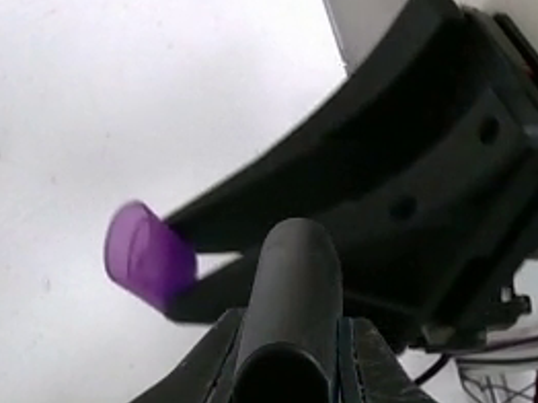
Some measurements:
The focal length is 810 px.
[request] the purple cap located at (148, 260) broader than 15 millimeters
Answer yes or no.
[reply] yes
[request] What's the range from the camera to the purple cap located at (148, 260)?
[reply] 9.4 inches
